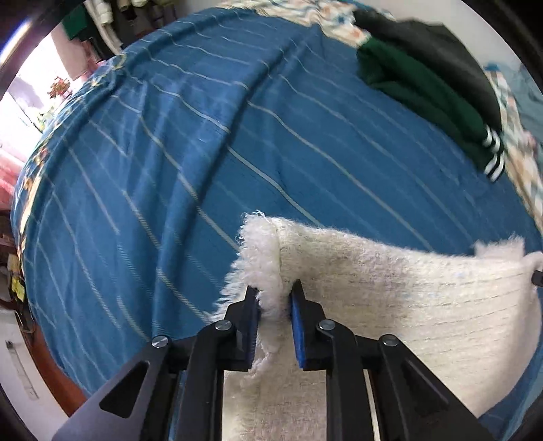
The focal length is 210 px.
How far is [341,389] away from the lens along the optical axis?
4.3 centimetres

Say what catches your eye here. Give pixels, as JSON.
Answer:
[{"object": "blue striped bedsheet", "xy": [204, 153]}]

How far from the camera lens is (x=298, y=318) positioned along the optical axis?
8.3cm

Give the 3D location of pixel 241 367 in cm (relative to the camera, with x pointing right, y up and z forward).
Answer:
(-1.1, -4.7, 6.2)

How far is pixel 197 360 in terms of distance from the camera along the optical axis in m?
0.053

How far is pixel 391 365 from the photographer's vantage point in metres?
0.050

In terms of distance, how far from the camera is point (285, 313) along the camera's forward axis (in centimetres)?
10.4

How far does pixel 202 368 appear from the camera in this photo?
50mm

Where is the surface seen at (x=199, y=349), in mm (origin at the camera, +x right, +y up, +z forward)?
(-24, -38, 58)

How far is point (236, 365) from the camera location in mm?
61

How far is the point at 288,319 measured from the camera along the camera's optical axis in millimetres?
105
